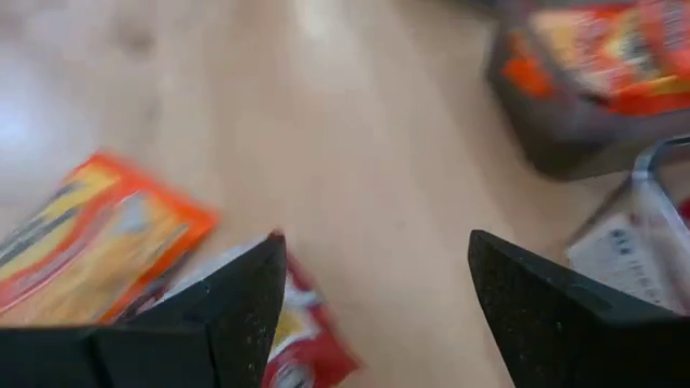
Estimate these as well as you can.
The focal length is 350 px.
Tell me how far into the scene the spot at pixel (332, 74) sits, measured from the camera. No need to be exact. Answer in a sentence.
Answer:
The camera is 309mm from the spot at pixel (332, 74).
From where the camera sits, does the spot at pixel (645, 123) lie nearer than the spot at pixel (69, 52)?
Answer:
yes
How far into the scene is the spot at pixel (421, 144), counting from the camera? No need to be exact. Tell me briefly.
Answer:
Roughly 271mm.
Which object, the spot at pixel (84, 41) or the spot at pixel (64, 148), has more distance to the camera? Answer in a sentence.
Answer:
I'd go with the spot at pixel (84, 41).
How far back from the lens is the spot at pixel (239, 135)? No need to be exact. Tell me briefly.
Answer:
About 286mm from the camera.
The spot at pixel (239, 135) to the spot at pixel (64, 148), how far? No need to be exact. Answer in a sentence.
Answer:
The distance is about 151mm.
